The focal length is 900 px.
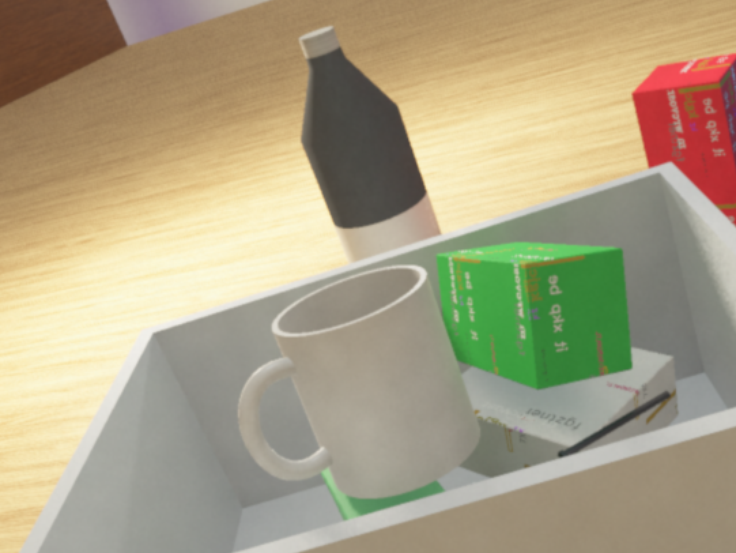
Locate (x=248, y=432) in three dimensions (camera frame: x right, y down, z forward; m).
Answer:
(-0.059, 0.077, 0.447)

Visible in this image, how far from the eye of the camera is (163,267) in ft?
4.523

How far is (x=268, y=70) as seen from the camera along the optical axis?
9.354 ft

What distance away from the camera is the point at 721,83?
0.649 metres

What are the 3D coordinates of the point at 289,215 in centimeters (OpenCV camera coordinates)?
(-12.1, -9.3, 139.8)

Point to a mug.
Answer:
[369, 386]

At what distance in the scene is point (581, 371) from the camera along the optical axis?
485 mm

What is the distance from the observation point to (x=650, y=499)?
363mm

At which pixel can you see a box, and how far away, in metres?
(538,311), 0.474 metres

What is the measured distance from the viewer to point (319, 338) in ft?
1.429

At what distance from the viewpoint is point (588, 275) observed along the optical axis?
482 millimetres

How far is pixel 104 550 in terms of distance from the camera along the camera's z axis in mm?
508

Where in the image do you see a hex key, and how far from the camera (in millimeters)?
[614,425], 489 millimeters

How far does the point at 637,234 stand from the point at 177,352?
343 millimetres
